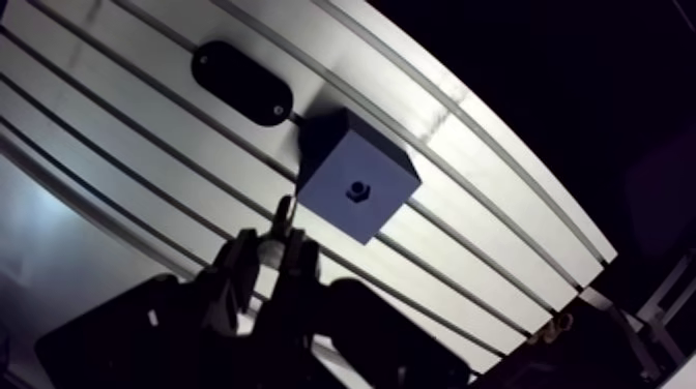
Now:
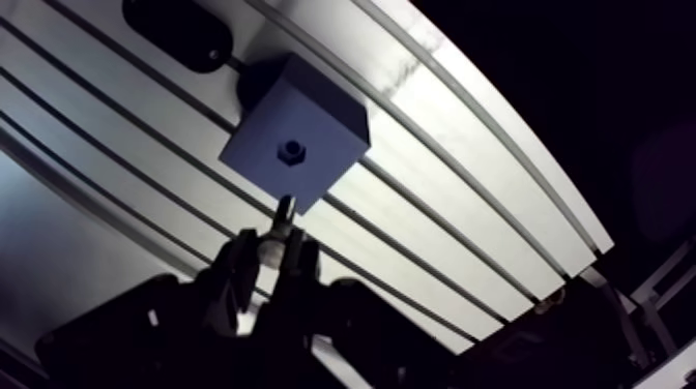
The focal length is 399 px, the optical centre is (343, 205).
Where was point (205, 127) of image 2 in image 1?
[264, 173]
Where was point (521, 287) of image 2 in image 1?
[540, 300]
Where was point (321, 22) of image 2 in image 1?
[369, 81]
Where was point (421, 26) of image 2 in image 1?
[448, 82]
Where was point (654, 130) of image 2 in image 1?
[643, 152]
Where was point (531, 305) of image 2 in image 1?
[550, 318]
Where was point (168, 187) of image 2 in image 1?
[227, 230]
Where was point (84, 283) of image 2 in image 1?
hidden
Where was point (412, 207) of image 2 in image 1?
[446, 236]
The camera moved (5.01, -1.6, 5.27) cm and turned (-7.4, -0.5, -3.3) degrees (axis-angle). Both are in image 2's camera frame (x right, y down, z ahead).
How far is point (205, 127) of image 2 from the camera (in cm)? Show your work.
In image 1: (264, 173)
Lens distortion: too large to triangulate
Depth ≈ 32.3 cm
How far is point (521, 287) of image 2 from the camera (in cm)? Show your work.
In image 1: (540, 300)
Lens distortion: too large to triangulate
Depth ≈ 44.4 cm
